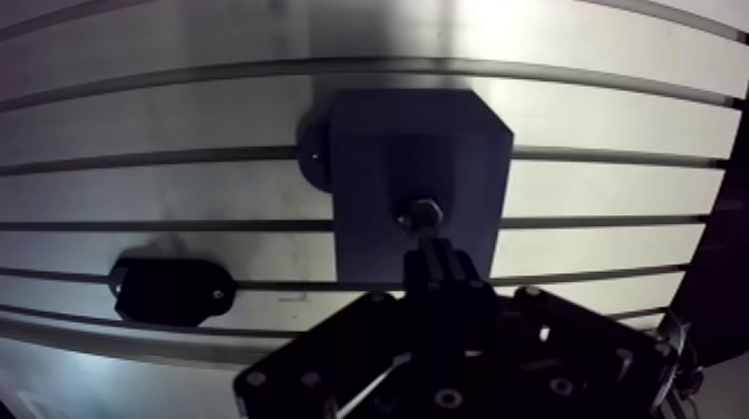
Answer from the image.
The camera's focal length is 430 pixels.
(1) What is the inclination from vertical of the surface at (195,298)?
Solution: About 66 degrees.
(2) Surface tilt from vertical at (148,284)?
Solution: About 47 degrees.
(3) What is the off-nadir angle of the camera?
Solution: About 31 degrees.
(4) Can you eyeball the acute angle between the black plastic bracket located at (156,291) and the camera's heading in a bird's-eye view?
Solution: About 85 degrees.
